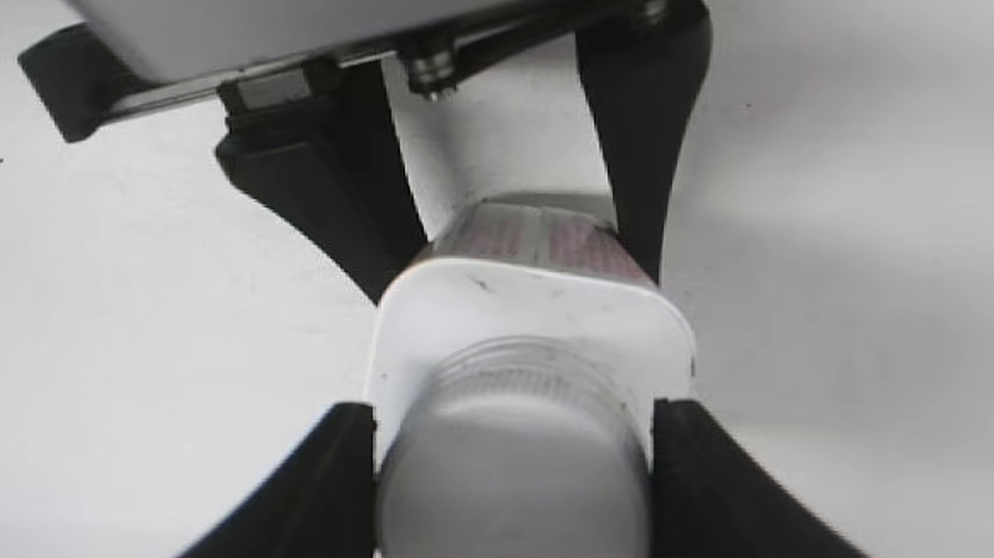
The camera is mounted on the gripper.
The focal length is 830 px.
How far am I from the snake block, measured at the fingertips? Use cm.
The camera can't see the snake block from here.
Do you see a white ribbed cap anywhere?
yes
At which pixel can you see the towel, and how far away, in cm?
I'd need a view that shows the towel, and this one doesn't.
